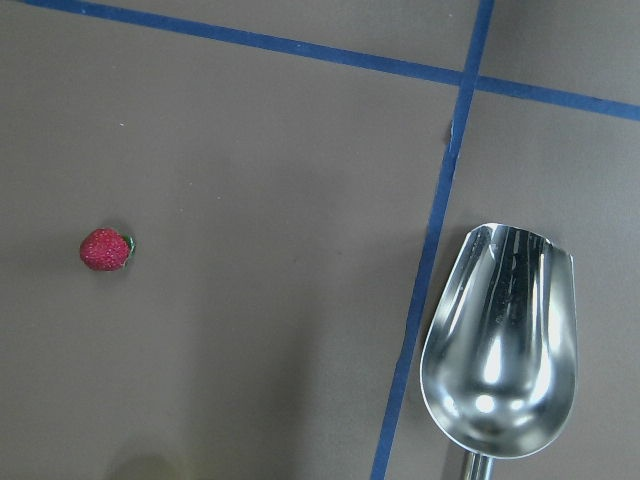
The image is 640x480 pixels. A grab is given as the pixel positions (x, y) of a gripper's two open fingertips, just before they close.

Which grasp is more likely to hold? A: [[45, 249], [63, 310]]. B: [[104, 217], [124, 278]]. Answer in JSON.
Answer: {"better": "B", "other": "misses"}

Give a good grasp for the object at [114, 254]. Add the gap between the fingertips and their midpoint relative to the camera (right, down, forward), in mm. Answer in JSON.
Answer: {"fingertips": [[109, 213], [117, 282]], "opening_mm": 51, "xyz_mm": [-152, 7, 338]}

